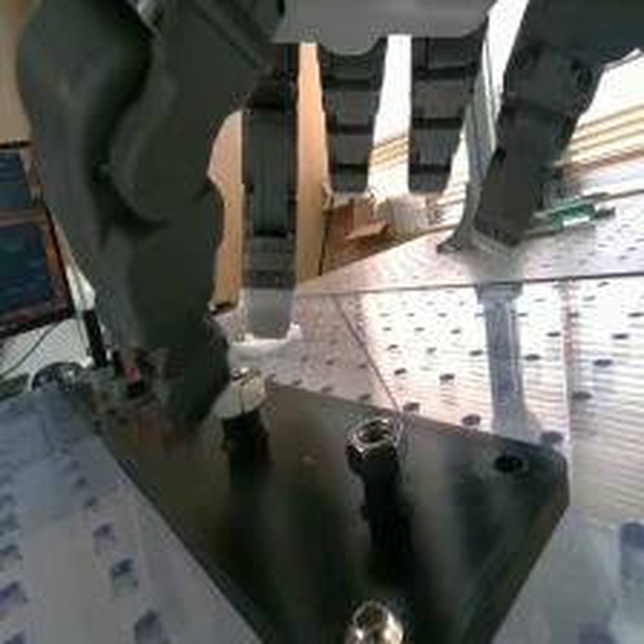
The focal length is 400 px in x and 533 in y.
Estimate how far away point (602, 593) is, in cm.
6.8
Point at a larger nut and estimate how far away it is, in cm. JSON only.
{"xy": [378, 447], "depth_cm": 8.3}
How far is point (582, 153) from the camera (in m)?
2.077
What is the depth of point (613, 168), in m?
2.003
